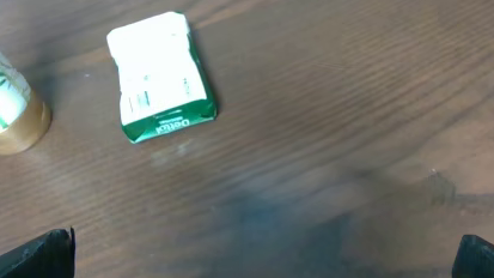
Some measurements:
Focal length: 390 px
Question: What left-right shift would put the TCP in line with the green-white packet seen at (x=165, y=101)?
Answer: 5.9 cm left

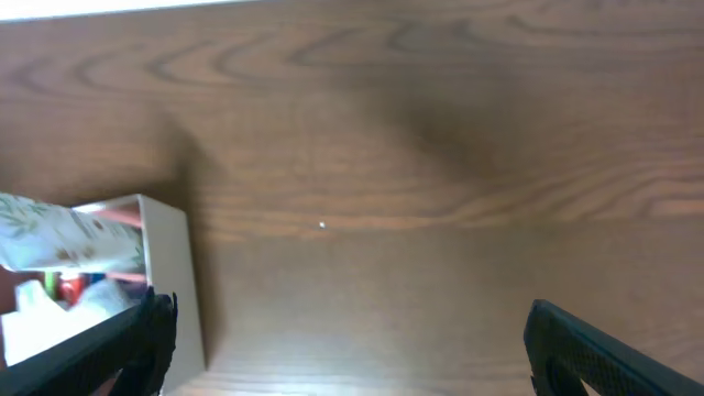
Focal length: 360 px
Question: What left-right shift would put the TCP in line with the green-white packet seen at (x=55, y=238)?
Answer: 22.9 cm left

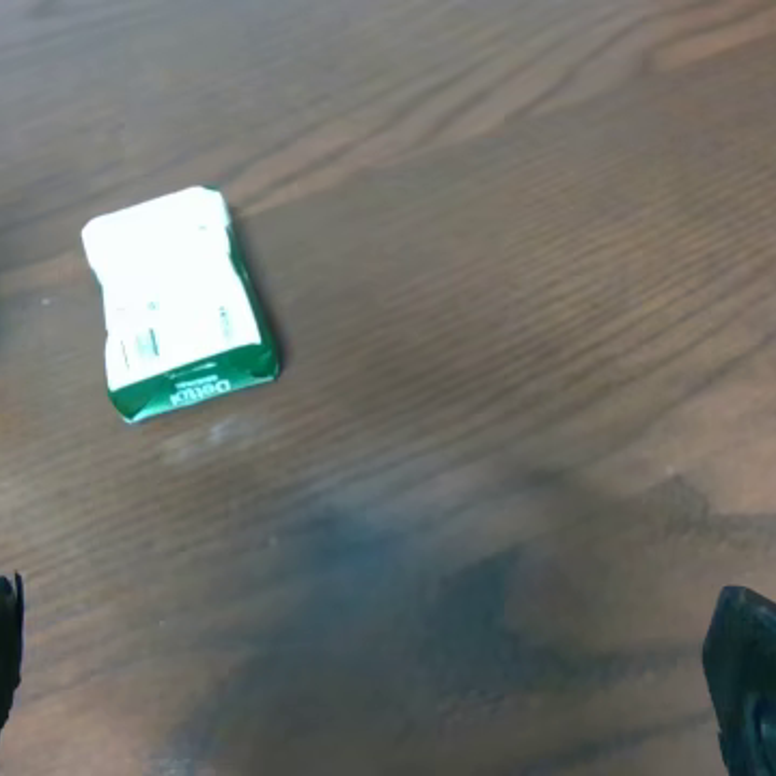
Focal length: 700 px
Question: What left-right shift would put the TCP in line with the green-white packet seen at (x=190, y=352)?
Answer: 5.7 cm left

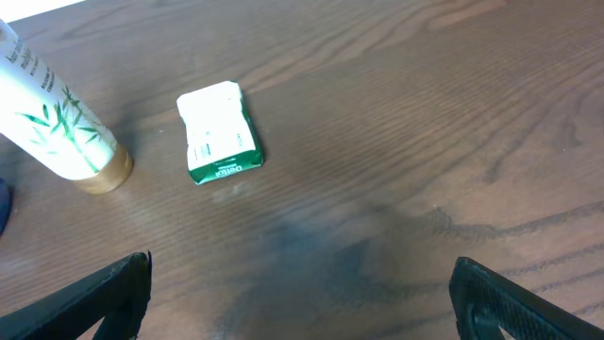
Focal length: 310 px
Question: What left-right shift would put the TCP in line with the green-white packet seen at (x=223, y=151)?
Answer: 5.9 cm left

